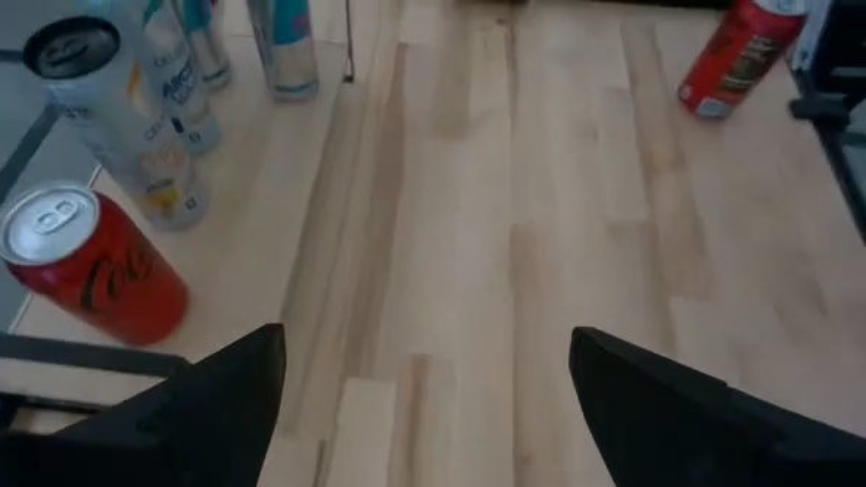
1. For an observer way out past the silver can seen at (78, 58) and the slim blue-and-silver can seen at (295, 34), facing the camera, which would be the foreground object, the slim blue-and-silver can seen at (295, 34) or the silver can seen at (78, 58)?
the slim blue-and-silver can
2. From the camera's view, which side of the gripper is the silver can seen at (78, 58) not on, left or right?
right
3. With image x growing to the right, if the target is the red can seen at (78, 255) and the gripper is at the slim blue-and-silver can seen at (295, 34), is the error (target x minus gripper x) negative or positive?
negative
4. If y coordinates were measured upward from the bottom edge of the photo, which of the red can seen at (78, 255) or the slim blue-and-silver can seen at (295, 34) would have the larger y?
the slim blue-and-silver can
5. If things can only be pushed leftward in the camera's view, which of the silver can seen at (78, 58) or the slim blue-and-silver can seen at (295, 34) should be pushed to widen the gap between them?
the silver can
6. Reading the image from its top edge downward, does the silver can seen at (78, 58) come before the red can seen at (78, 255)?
yes
